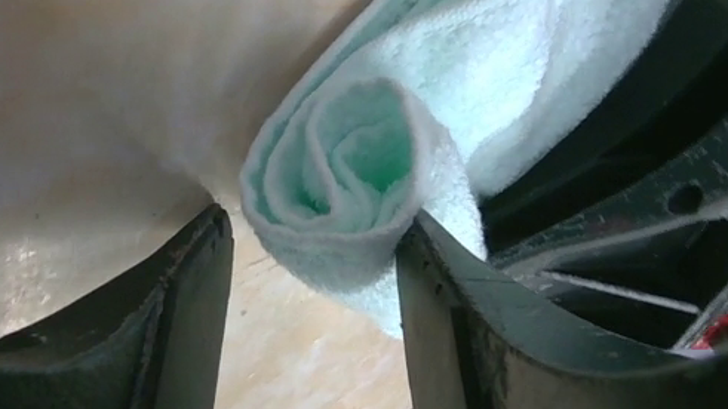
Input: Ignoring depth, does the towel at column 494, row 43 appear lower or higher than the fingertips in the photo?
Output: higher
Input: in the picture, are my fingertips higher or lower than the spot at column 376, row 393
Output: higher
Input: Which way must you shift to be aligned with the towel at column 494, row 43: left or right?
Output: right
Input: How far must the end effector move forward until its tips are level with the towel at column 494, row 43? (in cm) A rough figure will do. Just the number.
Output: 3
